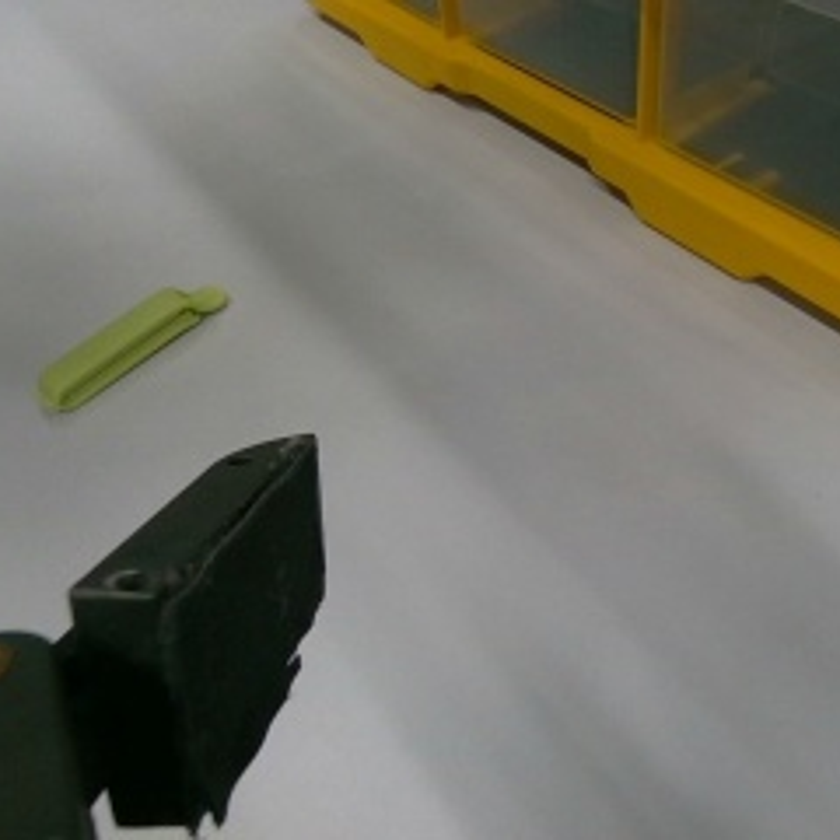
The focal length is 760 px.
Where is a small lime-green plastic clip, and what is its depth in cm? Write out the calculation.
Pixel: (169, 313)
Edges: (44, 399), (205, 287)
Apparent span = √((205 − 44)² + (399 − 287)²) = 196 px
Physical span ≈ 6.4 cm
Depth = focal length × physical span / apparent span = 760 × 6.4 / 196 = 24.8 cm
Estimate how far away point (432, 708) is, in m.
0.177
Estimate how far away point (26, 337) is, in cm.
26.9
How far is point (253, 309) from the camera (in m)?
0.270
